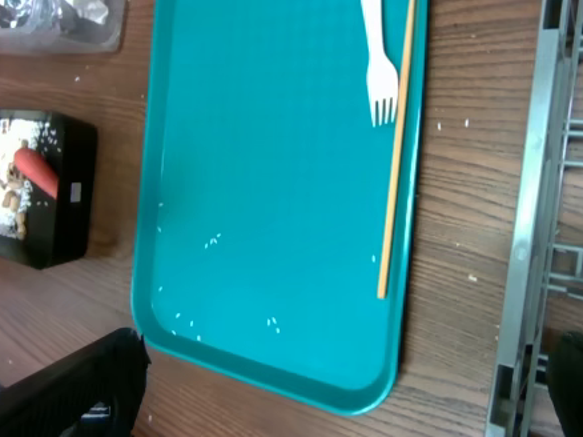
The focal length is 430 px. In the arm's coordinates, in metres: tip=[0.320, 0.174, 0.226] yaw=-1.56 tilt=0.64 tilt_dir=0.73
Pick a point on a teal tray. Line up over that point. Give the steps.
Teal tray: at (257, 304)
Going straight down, the gripper lands at: (494, 257)
Offset right in the picture ≈ -0.207 m
Offset up in the picture ≈ -0.054 m
Picture right, in the arm's axes = (cos(yaw), sin(yaw)) = (cos(-1.56), sin(-1.56)) = (0.011, -1.000)
Picture up, in the arm's axes = (-sin(yaw), cos(yaw)) = (1.000, 0.011)
Move = offset right × picture right + offset up × picture up = -0.207 × (0.011, -1.000) + (-0.054) × (1.000, 0.011) = (-0.056, 0.206) m
New position = tip + move = (0.320, 0.174) + (-0.056, 0.206) = (0.264, 0.380) m
Length of the move = √((-0.056)² + 0.206²) = 0.213 m
Lined up before moving (within 0.02 m)? 0.213 ≥ 0.02, so no
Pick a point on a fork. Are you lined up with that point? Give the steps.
Fork: at (381, 68)
Going straight down, the gripper lands at: (494, 257)
Offset right in the picture ≈ -0.082 m
Offset up in the picture ≈ 0.143 m
Picture right, in the arm's axes = (cos(yaw), sin(yaw)) = (cos(-1.56), sin(-1.56)) = (0.011, -1.000)
Picture up, in the arm's axes = (-sin(yaw), cos(yaw)) = (1.000, 0.011)
Move = offset right × picture right + offset up × picture up = -0.082 × (0.011, -1.000) + 0.143 × (1.000, 0.011) = (0.142, 0.084) m
New position = tip + move = (0.320, 0.174) + (0.142, 0.084) = (0.462, 0.258) m
Length of the move = √(0.142² + 0.084²) = 0.165 m
Lined up (within 0.02 m)? 0.165 ≥ 0.02, so no
